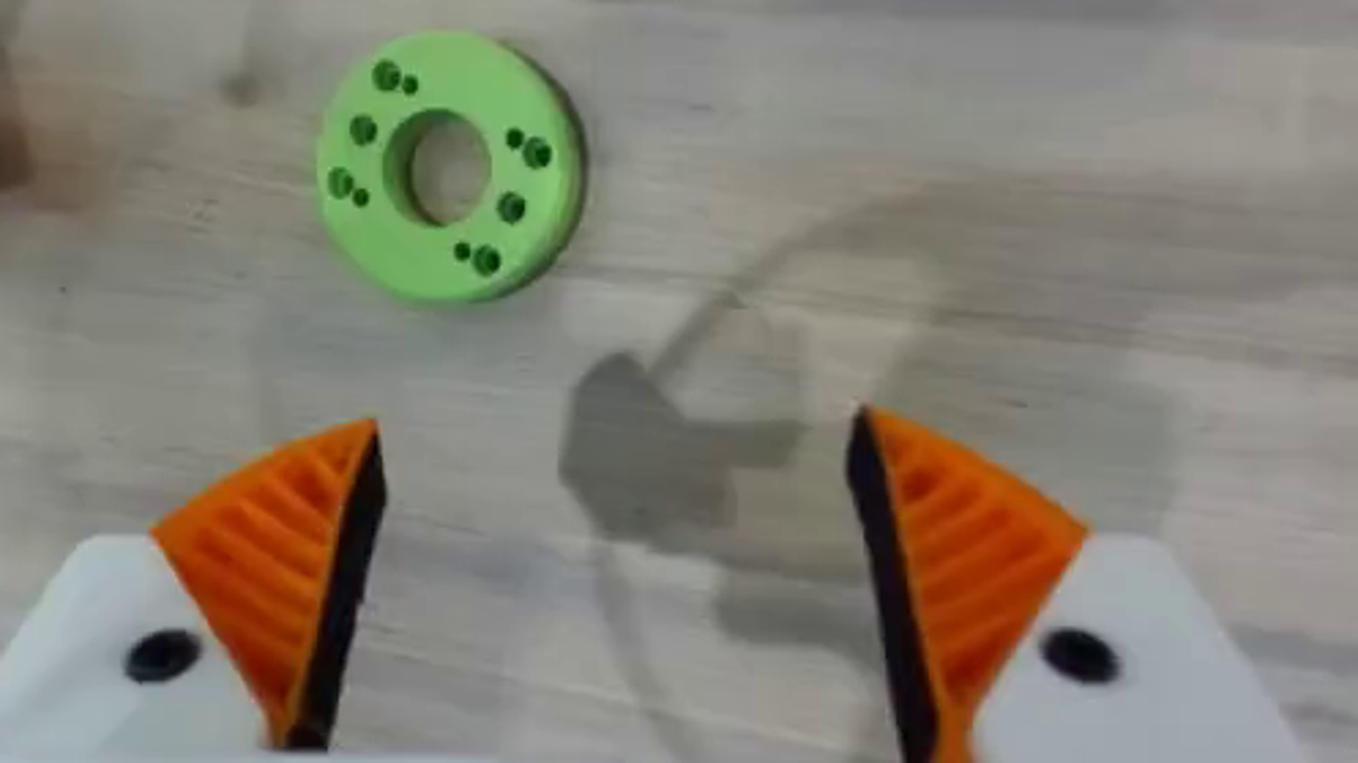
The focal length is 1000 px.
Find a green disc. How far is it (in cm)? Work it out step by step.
Pixel: (444, 75)
Edge pixels: (450, 34), (450, 302)
Apparent size = 302 - 34 = 268 px
True size: about 8.6 cm
Depth = focal length * true size / apparent size = 1000 * 8.6 / 268 = 32.1 cm
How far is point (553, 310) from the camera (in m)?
0.343
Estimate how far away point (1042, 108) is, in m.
0.302
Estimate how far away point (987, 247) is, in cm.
31.0
